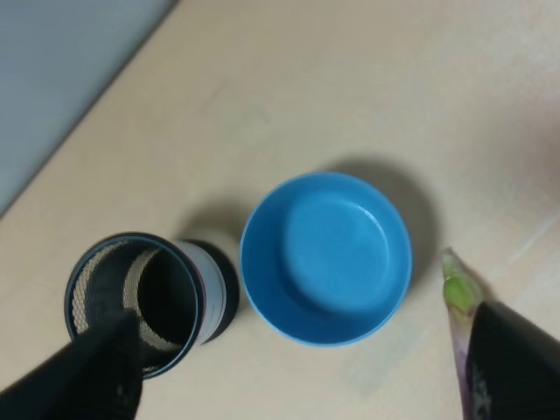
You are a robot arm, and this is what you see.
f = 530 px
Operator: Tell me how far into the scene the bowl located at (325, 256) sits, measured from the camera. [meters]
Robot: 0.397 m.
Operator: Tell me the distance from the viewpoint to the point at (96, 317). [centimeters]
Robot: 35.3 cm.
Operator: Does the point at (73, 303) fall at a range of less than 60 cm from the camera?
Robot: Yes.
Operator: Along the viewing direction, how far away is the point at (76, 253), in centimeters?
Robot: 43.9 cm.
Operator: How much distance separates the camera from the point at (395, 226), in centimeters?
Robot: 36.7 cm.
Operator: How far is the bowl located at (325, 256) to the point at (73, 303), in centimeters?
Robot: 17.6 cm.
